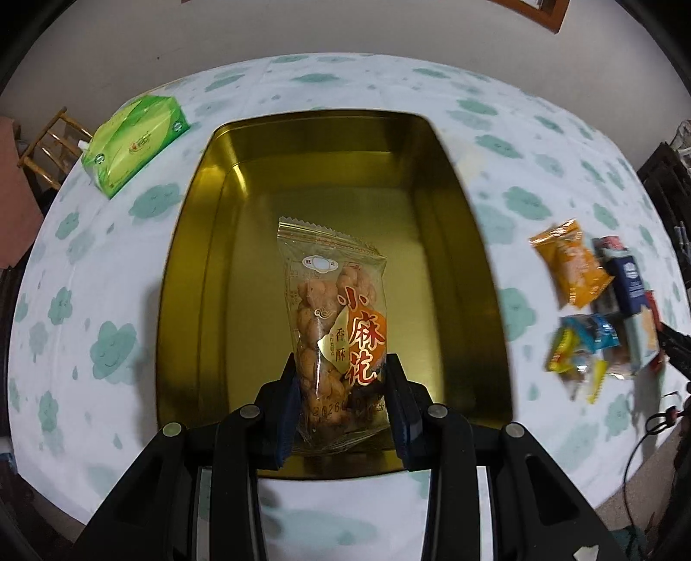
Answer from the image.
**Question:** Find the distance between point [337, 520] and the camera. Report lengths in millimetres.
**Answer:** I'd say 119 mm.

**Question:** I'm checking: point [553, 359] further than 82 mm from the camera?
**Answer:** yep

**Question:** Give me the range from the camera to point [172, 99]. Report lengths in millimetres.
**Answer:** The depth is 194 mm.

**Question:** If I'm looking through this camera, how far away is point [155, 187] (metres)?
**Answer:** Point [155, 187] sits about 0.207 m away.

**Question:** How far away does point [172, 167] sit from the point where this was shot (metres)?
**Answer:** About 0.217 m from the camera.

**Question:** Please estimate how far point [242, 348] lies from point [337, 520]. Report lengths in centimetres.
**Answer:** Roughly 12.6 cm in a straight line.

